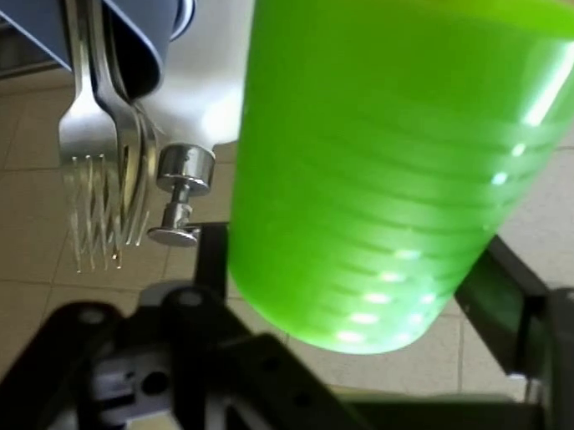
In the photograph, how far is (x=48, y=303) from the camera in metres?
0.509

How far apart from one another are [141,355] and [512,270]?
3.26 inches

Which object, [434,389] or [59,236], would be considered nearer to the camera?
[434,389]

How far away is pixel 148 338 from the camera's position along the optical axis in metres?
0.116

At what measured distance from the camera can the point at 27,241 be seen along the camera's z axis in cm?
54.3

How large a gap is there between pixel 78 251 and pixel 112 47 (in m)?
0.095

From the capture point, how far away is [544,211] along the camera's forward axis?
39.1cm

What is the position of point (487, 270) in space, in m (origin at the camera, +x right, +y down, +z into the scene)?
(0.047, 0.013, 0.151)

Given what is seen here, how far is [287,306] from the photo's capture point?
13.7cm

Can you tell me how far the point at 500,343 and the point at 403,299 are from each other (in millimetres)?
30

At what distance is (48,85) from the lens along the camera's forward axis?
2.003ft

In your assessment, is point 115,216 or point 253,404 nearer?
point 253,404

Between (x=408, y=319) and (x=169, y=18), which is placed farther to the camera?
(x=169, y=18)

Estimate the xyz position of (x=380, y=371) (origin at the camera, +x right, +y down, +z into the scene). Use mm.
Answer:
(59, 101, 407)

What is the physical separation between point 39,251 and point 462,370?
14.30 inches

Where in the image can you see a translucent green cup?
(400, 140)

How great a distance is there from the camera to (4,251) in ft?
1.803

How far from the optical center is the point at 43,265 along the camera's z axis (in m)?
0.526
